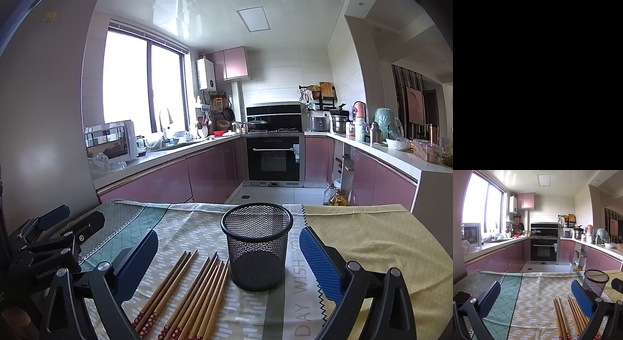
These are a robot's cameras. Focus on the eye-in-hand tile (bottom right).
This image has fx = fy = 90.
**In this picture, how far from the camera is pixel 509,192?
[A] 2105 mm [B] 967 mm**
[A] 2105 mm

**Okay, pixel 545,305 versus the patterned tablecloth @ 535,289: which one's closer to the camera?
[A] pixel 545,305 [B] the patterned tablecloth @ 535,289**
[A] pixel 545,305

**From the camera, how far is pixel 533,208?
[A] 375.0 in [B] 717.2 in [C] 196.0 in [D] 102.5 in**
[D] 102.5 in

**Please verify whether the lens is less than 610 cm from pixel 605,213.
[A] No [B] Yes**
[B] Yes

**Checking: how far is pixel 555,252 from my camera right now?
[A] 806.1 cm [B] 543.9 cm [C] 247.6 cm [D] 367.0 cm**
[C] 247.6 cm

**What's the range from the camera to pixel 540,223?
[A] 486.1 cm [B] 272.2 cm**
[B] 272.2 cm

